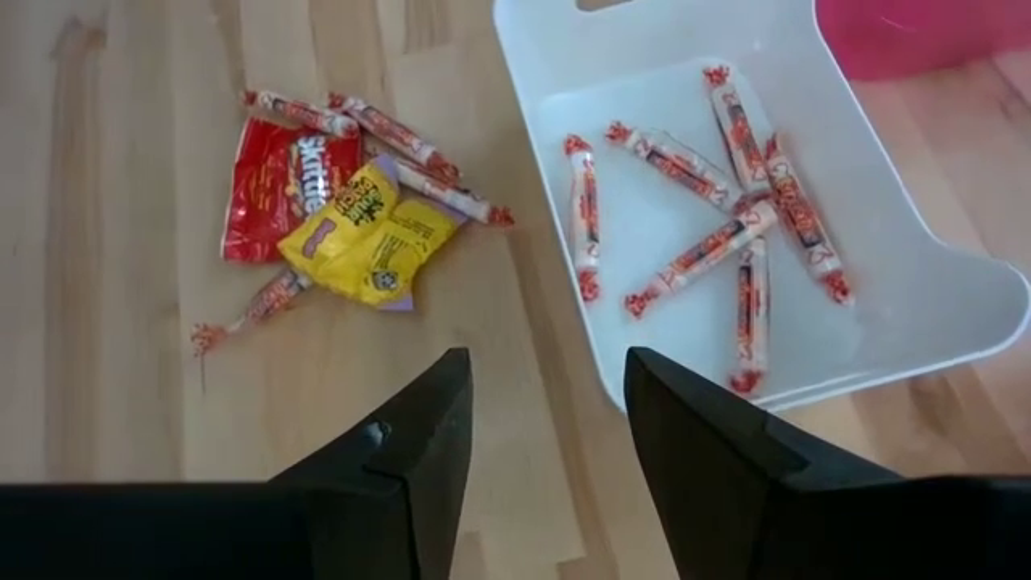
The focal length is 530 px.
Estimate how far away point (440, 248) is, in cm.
27.0
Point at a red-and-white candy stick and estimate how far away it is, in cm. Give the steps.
Pixel: (693, 265)
Edges: (630, 310), (772, 207)
Span in pixels = √((772 − 630)² + (310 − 207)²) = 175 px
True span ≈ 7.9 cm
Distance from the camera = focal length × true span ÷ span in pixels = 530 × 7.9 ÷ 175 = 23.9 cm
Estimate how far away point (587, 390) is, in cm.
24.3
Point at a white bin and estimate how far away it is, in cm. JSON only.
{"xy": [606, 63], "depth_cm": 27.5}
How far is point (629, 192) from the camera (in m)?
0.265
